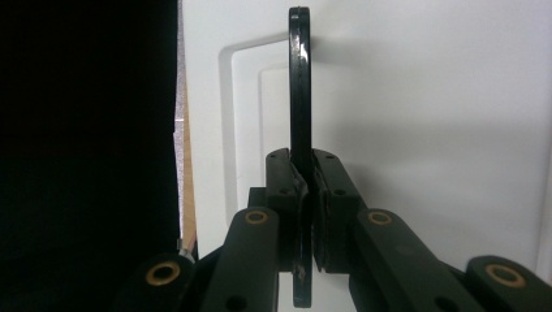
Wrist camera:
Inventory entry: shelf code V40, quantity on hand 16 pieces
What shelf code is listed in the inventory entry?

The listed shelf code is V40.

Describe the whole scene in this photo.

A black gripper with brass-colored rings at its joints pinches a slim, shiny black item seen edge-on. Behind it is a white surface with a stepped, recessed outline. The left side of the view is very dark, with a narrow strip of wood-like color beside the white surface.

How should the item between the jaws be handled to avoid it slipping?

Grip firmly but gently, keeping it straight.

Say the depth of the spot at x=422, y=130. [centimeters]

The spot at x=422, y=130 sits about 22.9 cm away.

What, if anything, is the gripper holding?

It is holding a thin, glossy black object between its jaws.

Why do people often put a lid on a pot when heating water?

A lid traps heat and steam, so the water boils sooner.

